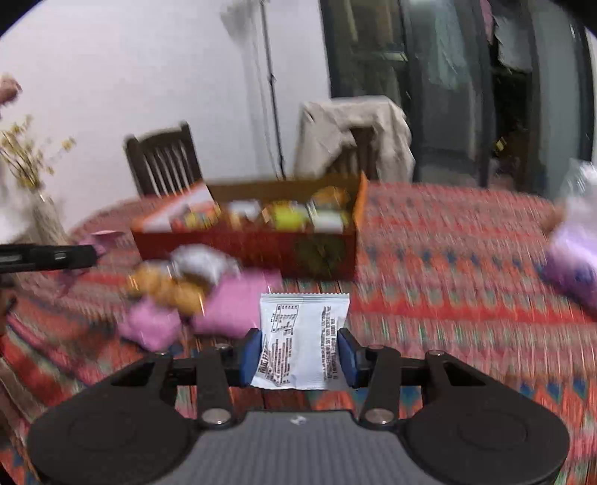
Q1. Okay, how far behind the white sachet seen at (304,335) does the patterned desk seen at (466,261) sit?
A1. About 18.3 cm

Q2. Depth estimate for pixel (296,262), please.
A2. About 31.5 cm

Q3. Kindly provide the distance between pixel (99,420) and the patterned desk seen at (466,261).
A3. About 38.7 cm

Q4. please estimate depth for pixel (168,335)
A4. About 24.9 cm

